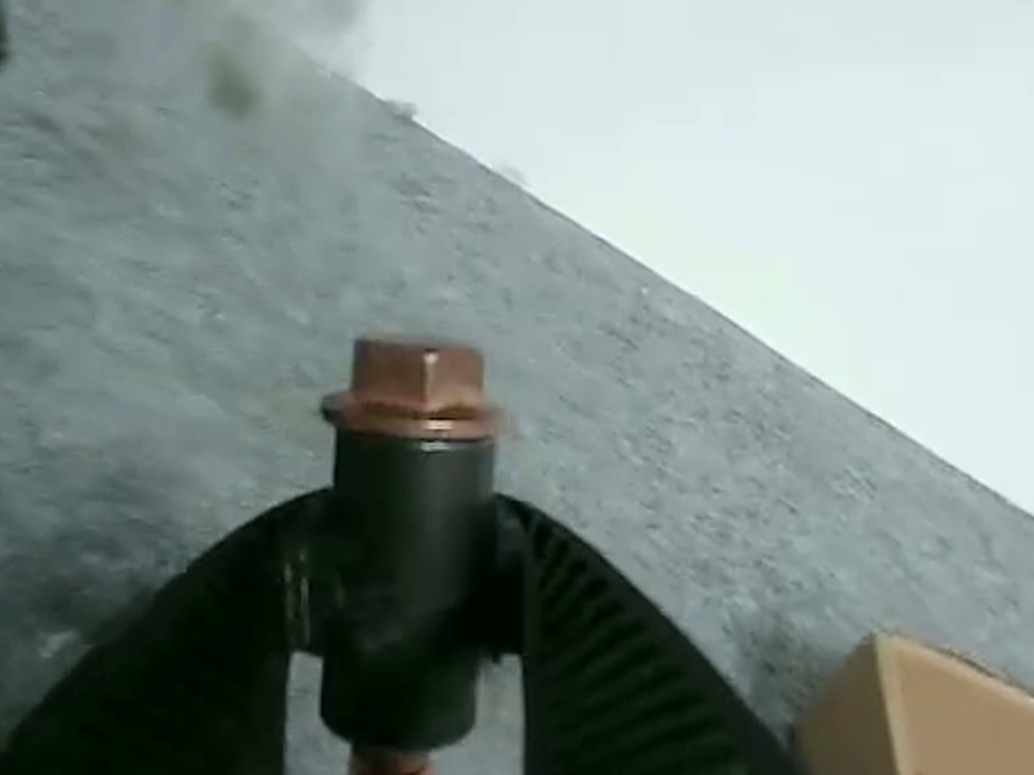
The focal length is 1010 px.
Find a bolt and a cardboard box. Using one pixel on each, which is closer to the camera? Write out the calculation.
Bolt: pixel (416, 389), depth: about 11.2 cm
Cardboard box: pixel (945, 764), depth: about 27.6 cm
Depths: 11.2 < 27.6
Closer to the camera: bolt
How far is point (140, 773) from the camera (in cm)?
7.9
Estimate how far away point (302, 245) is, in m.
0.36
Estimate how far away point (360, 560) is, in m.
0.11
